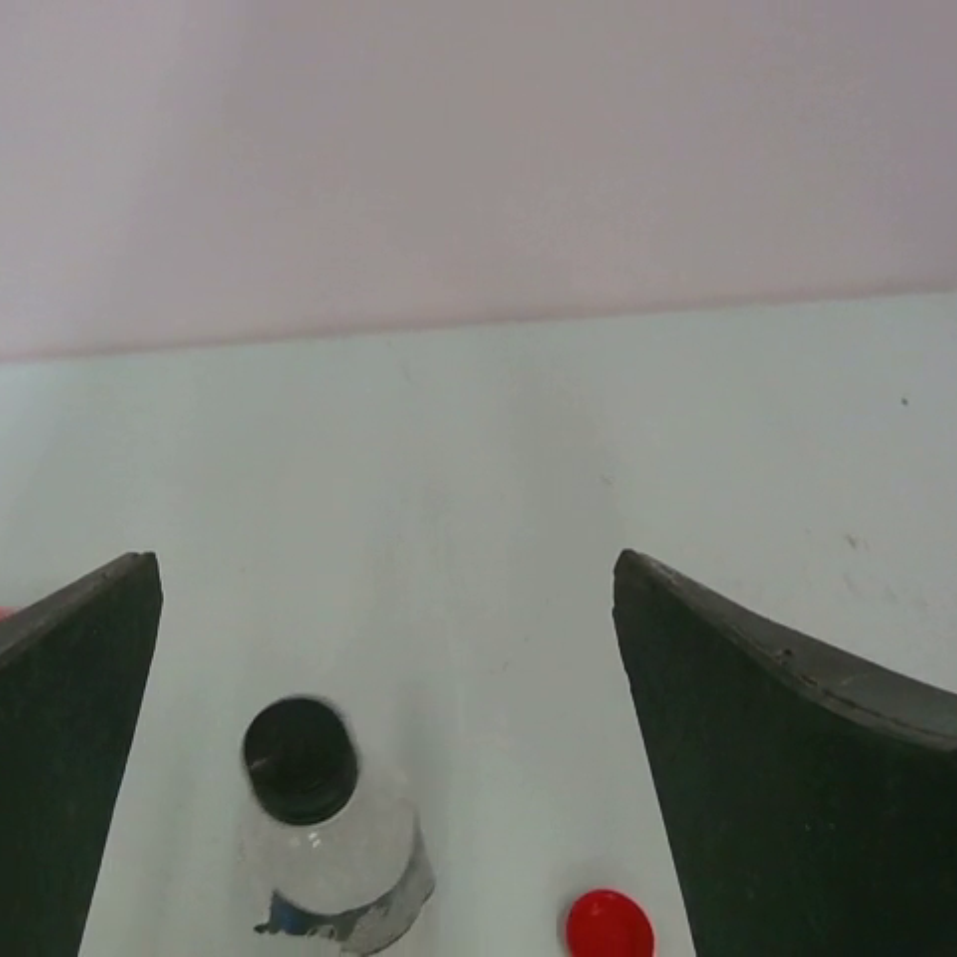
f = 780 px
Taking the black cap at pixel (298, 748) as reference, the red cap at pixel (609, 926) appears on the right side in the photo.
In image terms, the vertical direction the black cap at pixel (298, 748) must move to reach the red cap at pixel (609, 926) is down.
